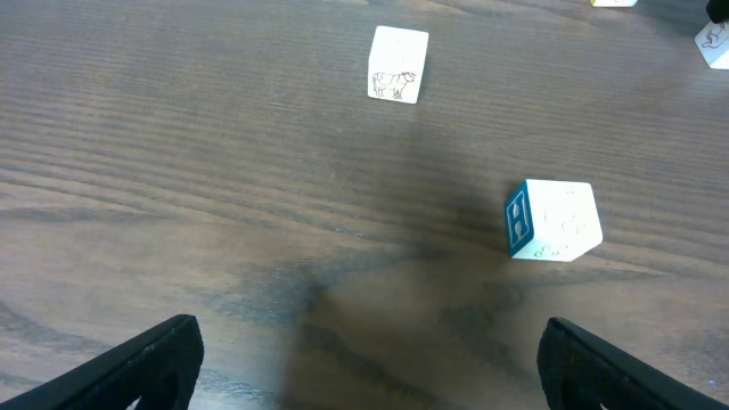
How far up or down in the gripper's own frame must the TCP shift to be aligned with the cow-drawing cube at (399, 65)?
0.052 m up
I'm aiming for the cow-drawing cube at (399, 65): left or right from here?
Right
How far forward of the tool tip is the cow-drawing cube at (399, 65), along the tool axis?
Around 0.144 m
